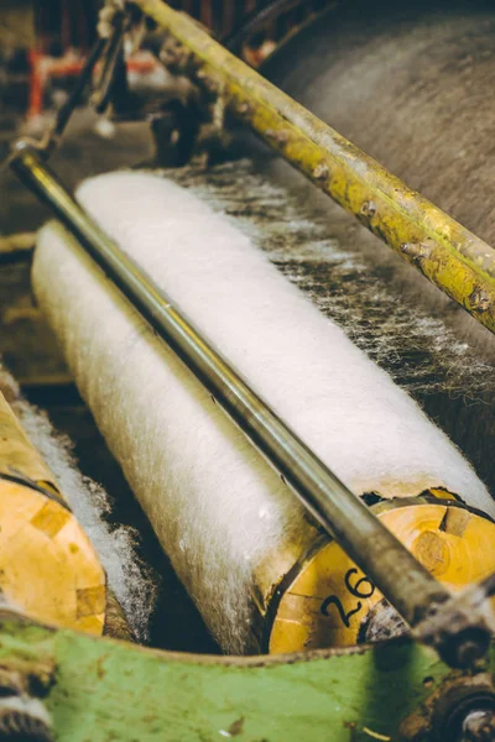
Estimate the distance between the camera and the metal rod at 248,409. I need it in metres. 2.19 m
